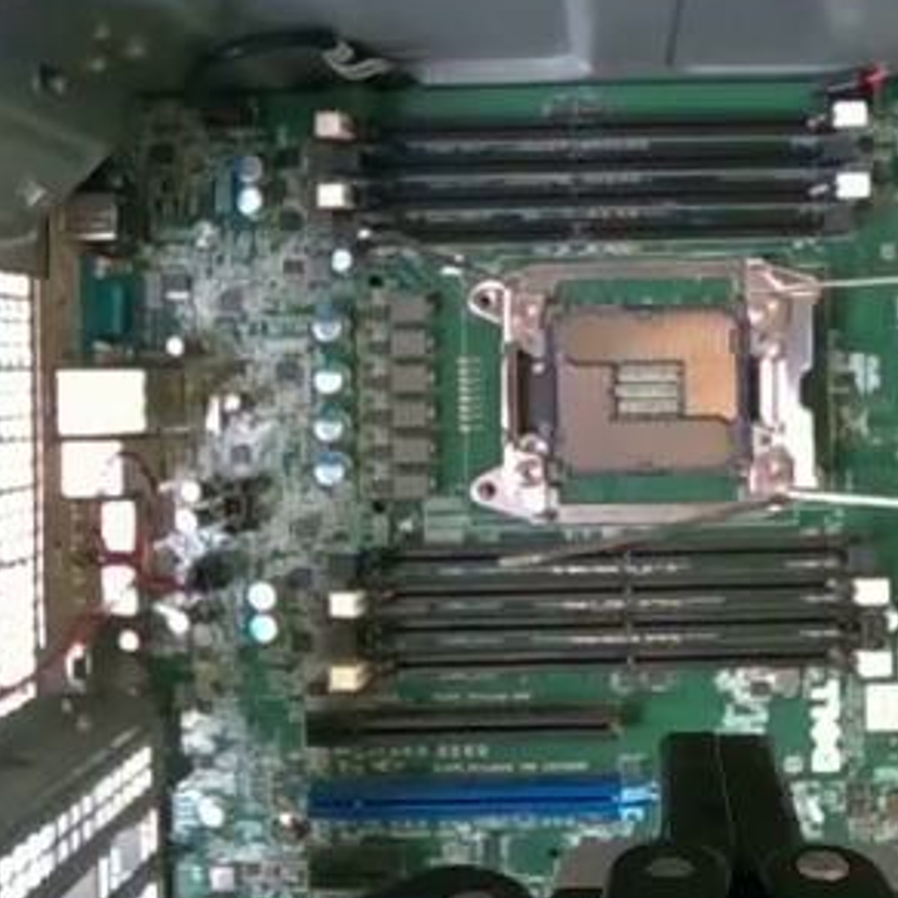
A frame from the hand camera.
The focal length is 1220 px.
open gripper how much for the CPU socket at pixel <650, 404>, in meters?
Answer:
0.086 m wide.
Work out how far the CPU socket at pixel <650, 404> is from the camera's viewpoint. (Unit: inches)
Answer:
Estimated at 14.0 in.
